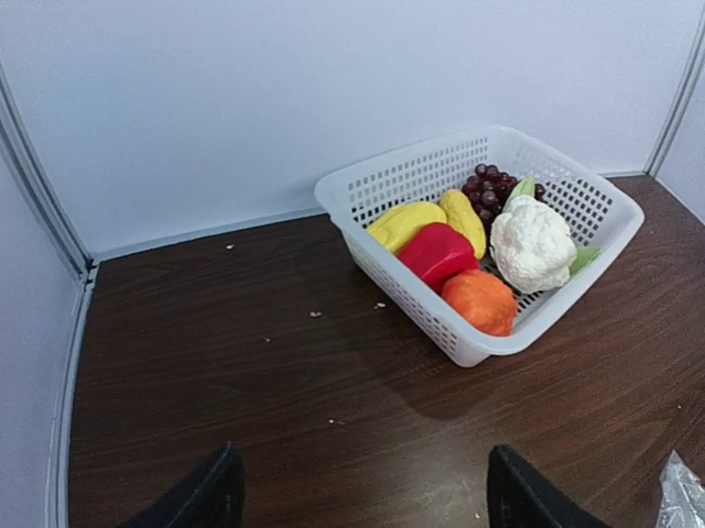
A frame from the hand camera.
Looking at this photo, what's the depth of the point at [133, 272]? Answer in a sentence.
The distance from the camera to the point at [133, 272] is 0.429 meters.
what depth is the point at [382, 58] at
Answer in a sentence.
From where the picture was taken, the point at [382, 58] is about 0.405 meters away.
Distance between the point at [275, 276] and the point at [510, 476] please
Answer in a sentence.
The point at [510, 476] lies at a distance from the point at [275, 276] of about 0.381 meters.
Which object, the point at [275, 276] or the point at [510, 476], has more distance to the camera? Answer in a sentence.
Of the point at [275, 276] and the point at [510, 476], the camera is farther from the point at [275, 276].
